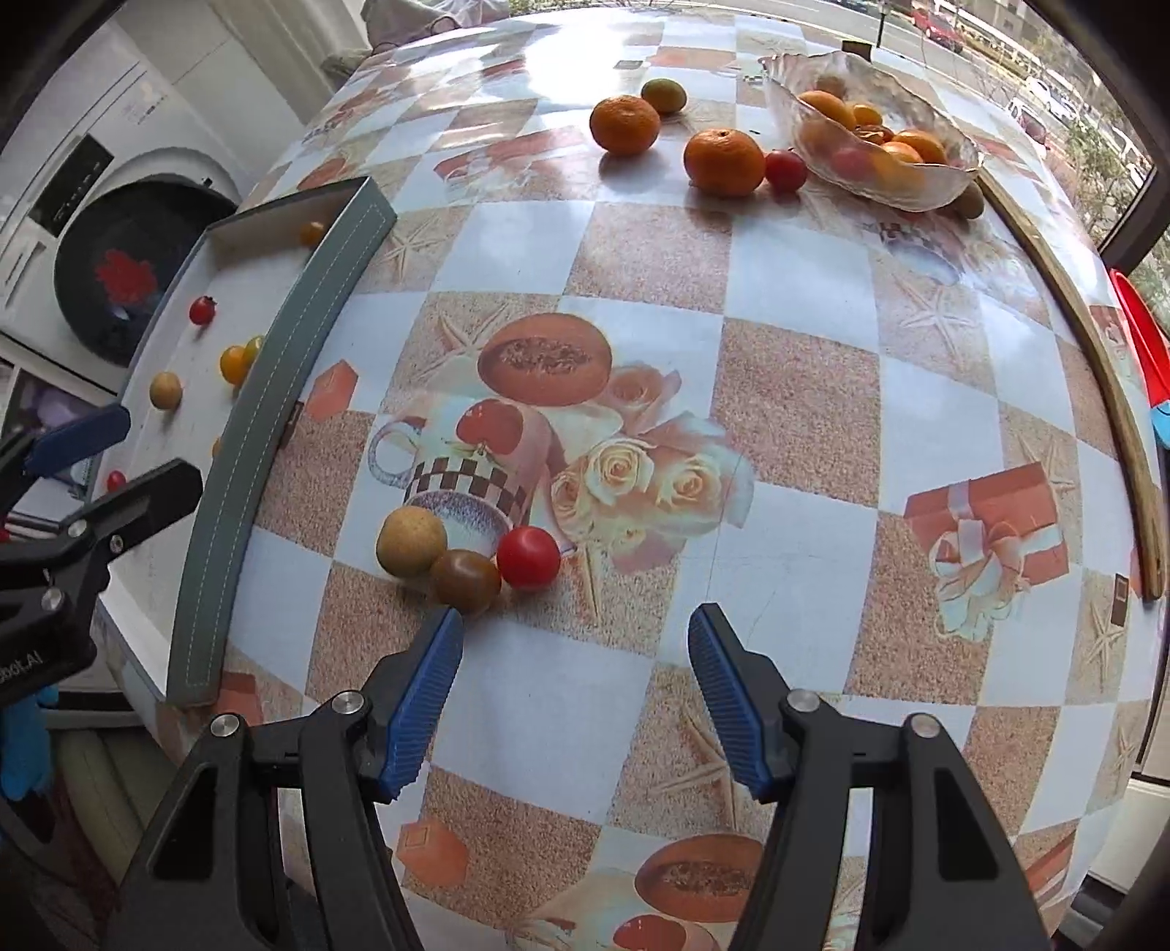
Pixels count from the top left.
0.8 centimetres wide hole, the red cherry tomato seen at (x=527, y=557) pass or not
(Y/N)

N

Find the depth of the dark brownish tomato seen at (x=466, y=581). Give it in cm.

Looks like 13.6 centimetres.

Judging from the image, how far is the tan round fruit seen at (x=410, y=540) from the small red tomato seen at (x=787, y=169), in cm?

22.9 centimetres

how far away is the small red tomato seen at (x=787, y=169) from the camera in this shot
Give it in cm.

15.2 centimetres from the camera.

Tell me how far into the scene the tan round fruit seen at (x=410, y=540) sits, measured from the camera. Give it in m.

It's roughly 0.140 metres from the lens.

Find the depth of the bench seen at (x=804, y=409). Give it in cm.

About 14.4 centimetres from the camera.

